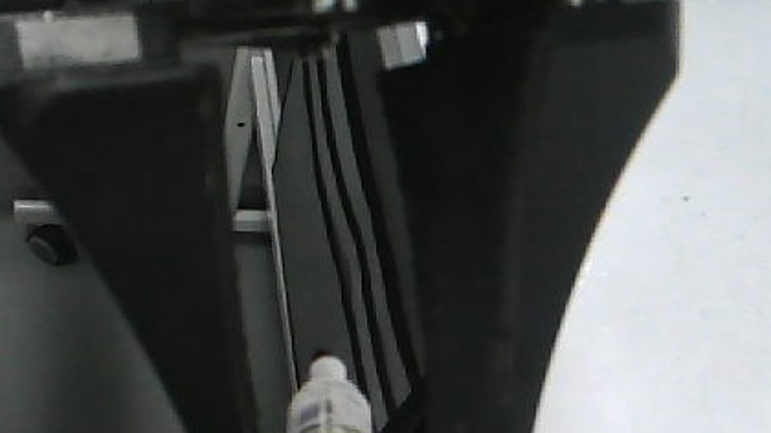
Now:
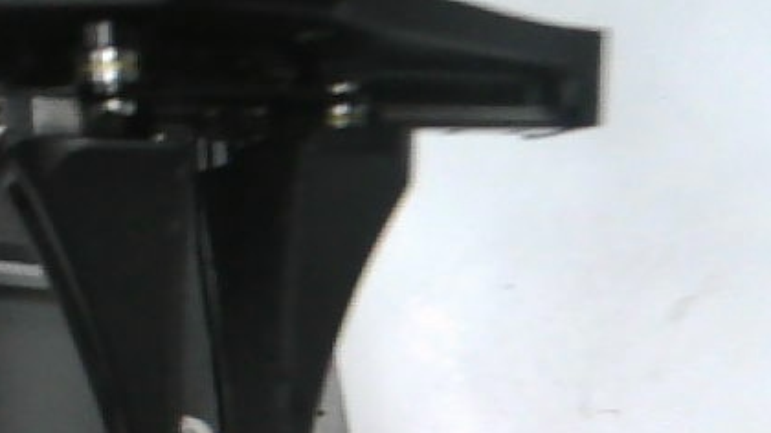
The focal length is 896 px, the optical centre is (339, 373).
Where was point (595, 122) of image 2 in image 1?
moved
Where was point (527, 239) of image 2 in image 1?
[713, 137]
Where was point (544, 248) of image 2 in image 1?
[735, 147]
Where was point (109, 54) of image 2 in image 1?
moved
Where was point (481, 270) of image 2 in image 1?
[656, 180]
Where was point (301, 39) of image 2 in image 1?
moved
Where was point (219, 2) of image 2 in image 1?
moved
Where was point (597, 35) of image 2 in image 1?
moved
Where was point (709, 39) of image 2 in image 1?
out of view
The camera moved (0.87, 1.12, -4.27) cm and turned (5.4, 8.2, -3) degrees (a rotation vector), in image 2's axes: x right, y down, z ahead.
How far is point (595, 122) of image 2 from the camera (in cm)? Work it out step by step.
Match in image 1: it moved, so can't triangulate
Depth ≈ 16.7 cm
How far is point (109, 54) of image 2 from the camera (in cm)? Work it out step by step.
Match in image 1: it moved, so can't triangulate
Depth ≈ 12.6 cm
